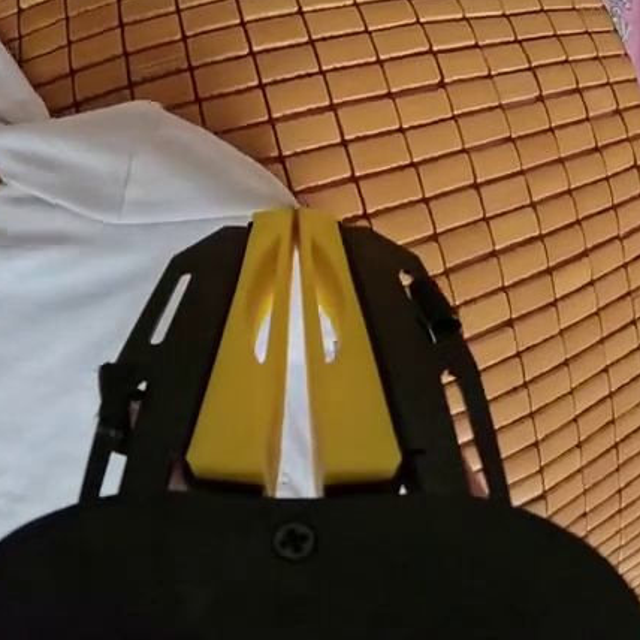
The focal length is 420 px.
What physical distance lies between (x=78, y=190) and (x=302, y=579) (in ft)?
0.747

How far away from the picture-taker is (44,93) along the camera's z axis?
208 mm

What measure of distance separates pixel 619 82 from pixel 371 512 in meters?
0.386

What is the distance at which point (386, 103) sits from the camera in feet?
0.788

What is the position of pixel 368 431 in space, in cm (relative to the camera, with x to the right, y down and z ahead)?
(0.8, 1.9, 7.1)

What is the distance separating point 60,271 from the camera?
21.7cm

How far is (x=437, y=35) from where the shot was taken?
0.238 meters

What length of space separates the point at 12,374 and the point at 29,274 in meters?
0.067

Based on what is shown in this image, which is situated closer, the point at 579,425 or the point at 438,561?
the point at 438,561

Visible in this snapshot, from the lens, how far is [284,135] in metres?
0.234

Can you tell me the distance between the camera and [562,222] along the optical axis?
0.882 ft

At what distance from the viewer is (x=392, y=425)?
0.238 ft

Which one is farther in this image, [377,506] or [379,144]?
[379,144]

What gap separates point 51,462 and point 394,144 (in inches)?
11.77

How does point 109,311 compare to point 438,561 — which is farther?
point 109,311

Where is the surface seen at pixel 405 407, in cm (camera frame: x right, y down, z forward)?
(1.5, 1.5, 7.3)

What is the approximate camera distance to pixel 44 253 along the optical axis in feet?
0.694

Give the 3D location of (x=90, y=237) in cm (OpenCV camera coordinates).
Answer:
(-13.0, -4.2, 21.5)

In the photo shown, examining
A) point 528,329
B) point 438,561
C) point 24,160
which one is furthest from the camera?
point 528,329

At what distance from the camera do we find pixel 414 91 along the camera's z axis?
0.799 feet

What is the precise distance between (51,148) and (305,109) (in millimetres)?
154

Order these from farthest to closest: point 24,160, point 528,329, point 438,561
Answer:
1. point 528,329
2. point 24,160
3. point 438,561
